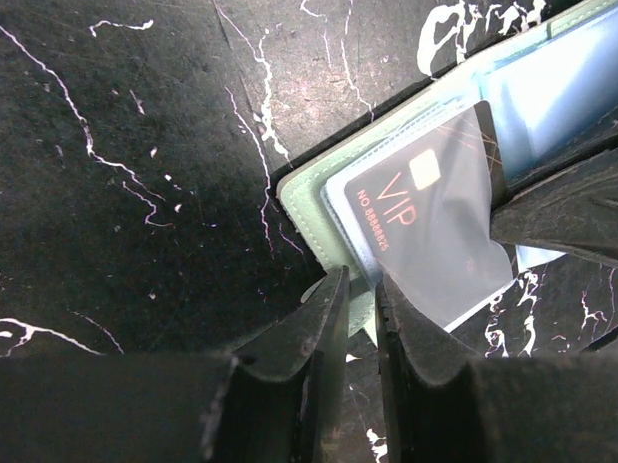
Prompt: I'm aiming for the dark VIP card: left or right from here?
1: right
2: left
Response: 1

Prompt: Would the dark VIP card remain out ahead of the end effector after it moves 3.7 centimeters forward?
1: No
2: Yes
Response: 1

